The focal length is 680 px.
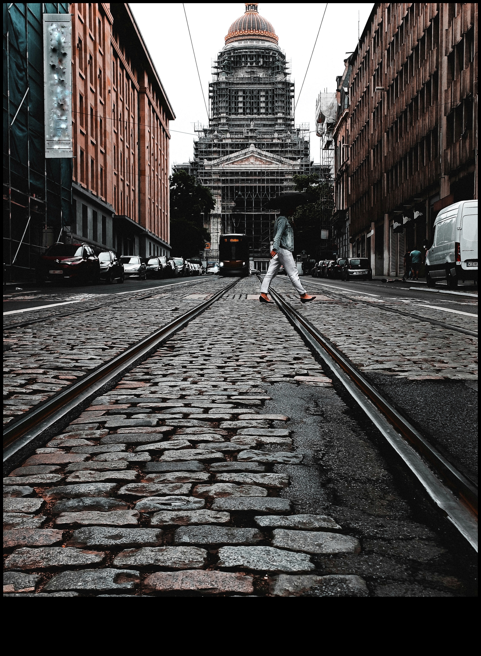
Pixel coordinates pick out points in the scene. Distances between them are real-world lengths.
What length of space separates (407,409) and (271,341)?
3901 millimetres

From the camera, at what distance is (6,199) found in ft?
74.6

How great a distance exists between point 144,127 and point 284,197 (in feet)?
172

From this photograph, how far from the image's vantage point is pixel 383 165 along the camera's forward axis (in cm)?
4969

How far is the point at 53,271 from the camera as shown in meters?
23.8

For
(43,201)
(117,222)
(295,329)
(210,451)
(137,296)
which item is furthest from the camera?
(117,222)

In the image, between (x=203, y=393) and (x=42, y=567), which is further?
(x=203, y=393)

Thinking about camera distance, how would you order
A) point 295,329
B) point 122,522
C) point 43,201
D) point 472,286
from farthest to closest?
point 43,201 > point 472,286 > point 295,329 > point 122,522

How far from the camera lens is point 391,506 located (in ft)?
8.30

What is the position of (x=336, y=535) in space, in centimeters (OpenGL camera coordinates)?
(32, -69, -226)

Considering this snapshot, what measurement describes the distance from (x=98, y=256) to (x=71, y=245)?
103 inches

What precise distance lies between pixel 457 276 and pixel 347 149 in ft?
172

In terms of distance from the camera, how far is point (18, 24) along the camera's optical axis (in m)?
25.5

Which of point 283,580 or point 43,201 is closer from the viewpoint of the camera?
point 283,580

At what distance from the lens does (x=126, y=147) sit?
53.3 metres

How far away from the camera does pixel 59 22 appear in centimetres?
2852

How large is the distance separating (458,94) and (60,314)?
80.6ft

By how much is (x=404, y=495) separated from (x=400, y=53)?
44.2 metres

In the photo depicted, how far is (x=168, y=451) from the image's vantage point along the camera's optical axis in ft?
10.9

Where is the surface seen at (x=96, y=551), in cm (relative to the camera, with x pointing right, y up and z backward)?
(-45, -70, -213)

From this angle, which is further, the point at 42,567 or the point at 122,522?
the point at 122,522

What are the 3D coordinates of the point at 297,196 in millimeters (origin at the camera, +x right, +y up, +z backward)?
(1150, 2678, -13766)

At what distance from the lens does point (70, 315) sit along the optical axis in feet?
38.8
